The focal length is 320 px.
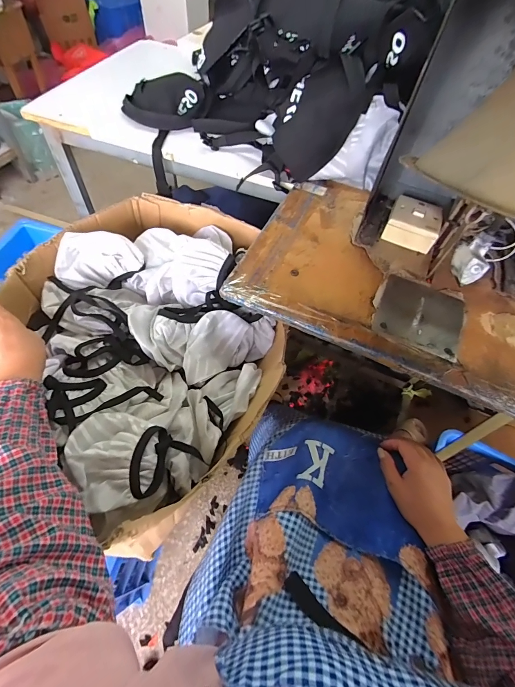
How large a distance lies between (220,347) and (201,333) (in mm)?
42

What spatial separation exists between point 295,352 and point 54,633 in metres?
1.154

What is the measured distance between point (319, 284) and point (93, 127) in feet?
2.425

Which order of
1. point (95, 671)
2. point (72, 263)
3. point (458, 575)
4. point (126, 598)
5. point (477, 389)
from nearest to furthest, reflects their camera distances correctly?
point (95, 671)
point (458, 575)
point (477, 389)
point (72, 263)
point (126, 598)

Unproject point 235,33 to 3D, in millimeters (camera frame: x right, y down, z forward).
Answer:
(-53, -743, 778)

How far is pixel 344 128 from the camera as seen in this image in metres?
0.619

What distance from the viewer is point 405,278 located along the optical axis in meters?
0.554

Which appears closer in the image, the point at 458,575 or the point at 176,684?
the point at 176,684

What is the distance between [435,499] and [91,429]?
18.25 inches

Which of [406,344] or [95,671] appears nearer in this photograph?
[95,671]

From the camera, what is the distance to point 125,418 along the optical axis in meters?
0.433

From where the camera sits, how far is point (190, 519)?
3.365 feet

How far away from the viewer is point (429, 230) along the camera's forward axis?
1.835 feet

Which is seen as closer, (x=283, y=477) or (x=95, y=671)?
(x=95, y=671)

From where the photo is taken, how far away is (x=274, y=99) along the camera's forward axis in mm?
794

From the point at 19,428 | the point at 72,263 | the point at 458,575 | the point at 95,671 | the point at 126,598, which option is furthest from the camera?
the point at 126,598

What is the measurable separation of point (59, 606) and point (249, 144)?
859mm

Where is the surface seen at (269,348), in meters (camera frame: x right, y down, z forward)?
(0.022, 0.008, 0.574)

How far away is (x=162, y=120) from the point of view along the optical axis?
0.796m

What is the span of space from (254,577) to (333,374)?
3.101 feet

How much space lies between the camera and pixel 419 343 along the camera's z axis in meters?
0.479

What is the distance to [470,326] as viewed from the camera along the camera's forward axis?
508 millimetres

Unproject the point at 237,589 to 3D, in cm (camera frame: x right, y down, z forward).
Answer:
(-2.6, 31.2, 41.2)
